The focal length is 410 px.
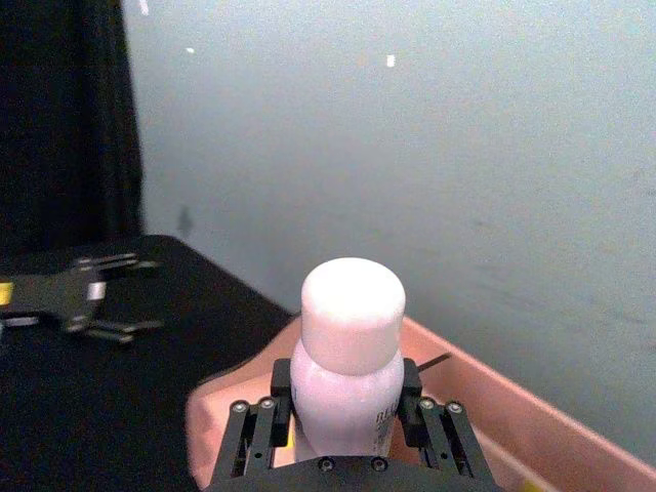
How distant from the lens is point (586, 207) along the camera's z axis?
0.318 meters

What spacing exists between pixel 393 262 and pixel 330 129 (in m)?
0.181

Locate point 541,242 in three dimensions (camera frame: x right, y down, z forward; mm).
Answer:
(187, -3, 348)

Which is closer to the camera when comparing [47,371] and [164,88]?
[47,371]

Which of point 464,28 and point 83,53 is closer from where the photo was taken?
point 464,28

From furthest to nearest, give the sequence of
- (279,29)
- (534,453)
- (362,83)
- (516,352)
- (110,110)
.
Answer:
(110,110) → (279,29) → (362,83) → (516,352) → (534,453)

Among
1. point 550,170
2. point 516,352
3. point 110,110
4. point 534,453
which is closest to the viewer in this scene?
point 534,453

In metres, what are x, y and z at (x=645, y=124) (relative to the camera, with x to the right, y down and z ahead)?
(0.225, -0.086, 0.282)

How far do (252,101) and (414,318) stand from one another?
390mm

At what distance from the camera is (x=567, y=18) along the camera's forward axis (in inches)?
11.84

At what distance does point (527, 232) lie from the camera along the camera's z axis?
0.355 meters

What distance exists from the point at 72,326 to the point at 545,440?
378 mm

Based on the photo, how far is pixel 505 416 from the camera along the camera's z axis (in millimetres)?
299

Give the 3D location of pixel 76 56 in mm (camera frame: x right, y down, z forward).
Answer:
(-498, -379, 798)

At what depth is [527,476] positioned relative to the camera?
0.235 m

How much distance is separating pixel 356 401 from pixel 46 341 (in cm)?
52.8

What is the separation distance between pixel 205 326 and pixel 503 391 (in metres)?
0.414

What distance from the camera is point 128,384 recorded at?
1.480 ft

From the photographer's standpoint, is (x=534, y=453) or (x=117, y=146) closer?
(x=534, y=453)

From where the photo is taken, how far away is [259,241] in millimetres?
664

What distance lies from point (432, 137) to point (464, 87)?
55 millimetres

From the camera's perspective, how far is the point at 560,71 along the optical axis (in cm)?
31.1

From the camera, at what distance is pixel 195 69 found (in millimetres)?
697
